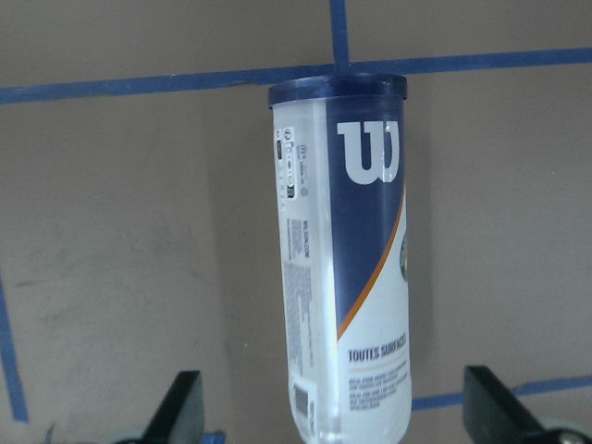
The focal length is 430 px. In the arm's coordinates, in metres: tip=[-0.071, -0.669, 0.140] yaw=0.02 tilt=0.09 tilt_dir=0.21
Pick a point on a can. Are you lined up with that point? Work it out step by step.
Can: pixel (338, 124)
Going straight down, the gripper lands at: (309, 321)
Gap right in the picture ≈ 0.014 m
Gap up in the picture ≈ 0.101 m
Picture right, in the arm's axes = (cos(yaw), sin(yaw)) = (cos(0.02), sin(0.02)) = (1.000, 0.020)
Picture up, in the arm's axes = (-sin(yaw), cos(yaw)) = (-0.020, 1.000)
Move = gap right × picture right + gap up × picture up = 0.014 × (1.000, 0.020) + 0.101 × (-0.020, 1.000) = (0.012, 0.101) m
Target = tip + move = (-0.071, -0.669) + (0.012, 0.101) = (-0.059, -0.568) m
Length of the move = √(0.012² + 0.101²) = 0.102 m
Lined up (within 0.02 m)? 0.102 ≥ 0.02, so no
